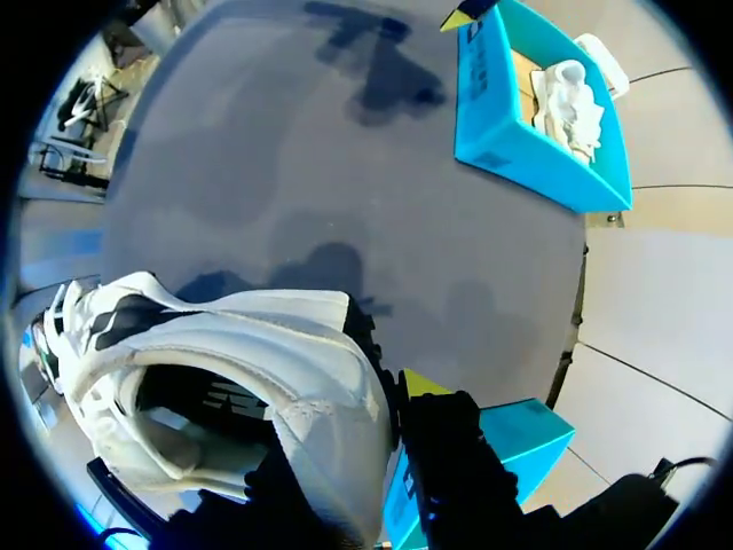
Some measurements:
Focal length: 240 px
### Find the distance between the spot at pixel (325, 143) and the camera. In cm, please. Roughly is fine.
Looks like 27 centimetres.

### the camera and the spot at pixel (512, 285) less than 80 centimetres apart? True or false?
true

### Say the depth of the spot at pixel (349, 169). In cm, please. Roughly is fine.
Somewhere near 28 centimetres.

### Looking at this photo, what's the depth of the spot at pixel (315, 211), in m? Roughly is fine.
Approximately 0.29 metres.

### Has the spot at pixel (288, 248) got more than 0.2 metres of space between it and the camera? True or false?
true

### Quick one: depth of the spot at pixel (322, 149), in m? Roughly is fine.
The camera is 0.27 metres from the spot at pixel (322, 149).

